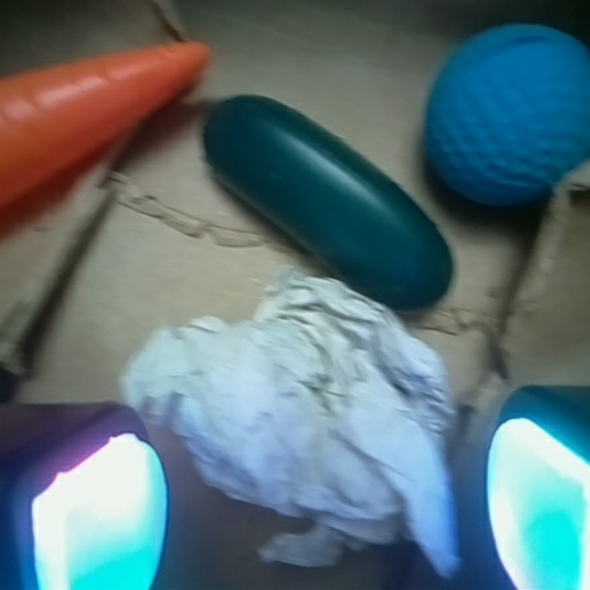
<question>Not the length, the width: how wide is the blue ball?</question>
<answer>3.9 centimetres</answer>
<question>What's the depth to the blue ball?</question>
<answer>8.3 centimetres</answer>
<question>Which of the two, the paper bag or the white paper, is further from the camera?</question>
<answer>the paper bag</answer>
